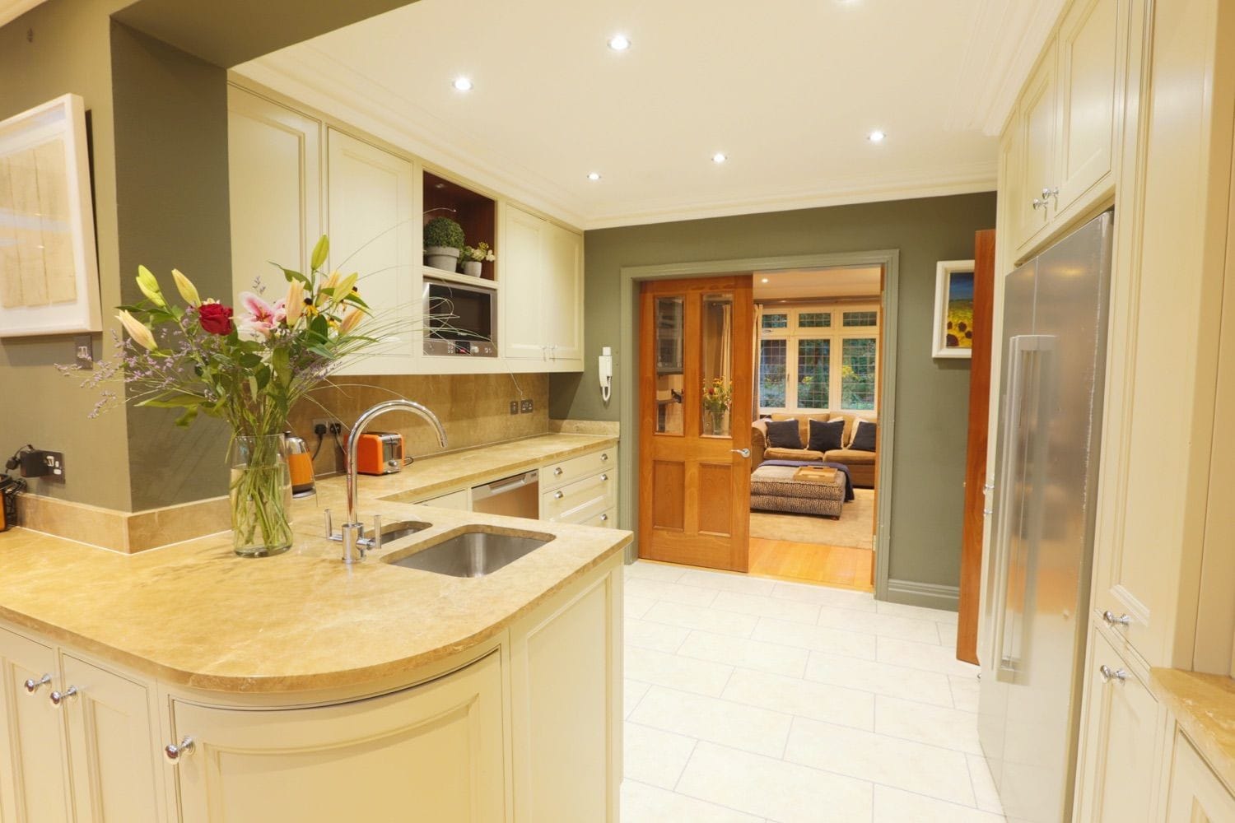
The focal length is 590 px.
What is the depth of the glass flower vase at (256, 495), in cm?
151.9
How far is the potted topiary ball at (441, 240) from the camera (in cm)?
303.3
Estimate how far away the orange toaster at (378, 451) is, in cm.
280.5
